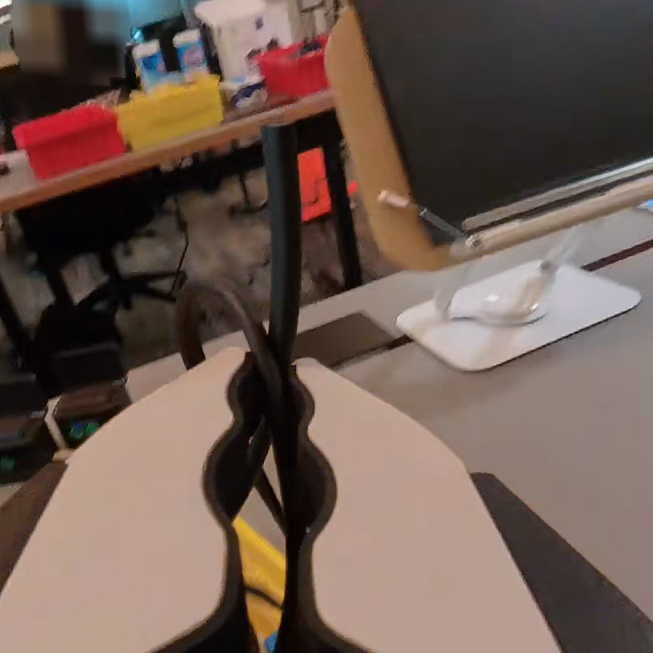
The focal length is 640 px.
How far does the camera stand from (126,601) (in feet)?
0.227

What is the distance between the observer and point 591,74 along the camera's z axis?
0.625 m

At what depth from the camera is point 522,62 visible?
613mm

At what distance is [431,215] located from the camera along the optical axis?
582 millimetres

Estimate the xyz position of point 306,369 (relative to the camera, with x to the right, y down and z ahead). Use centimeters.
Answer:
(-0.4, 0.9, 12.0)

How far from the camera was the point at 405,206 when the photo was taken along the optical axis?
580mm

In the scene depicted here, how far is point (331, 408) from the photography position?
10.7cm

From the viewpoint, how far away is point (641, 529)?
452 millimetres

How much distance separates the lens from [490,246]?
594 mm

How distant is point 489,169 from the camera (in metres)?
0.598

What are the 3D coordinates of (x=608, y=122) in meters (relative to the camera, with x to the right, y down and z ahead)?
(0.249, -0.176, 0.626)
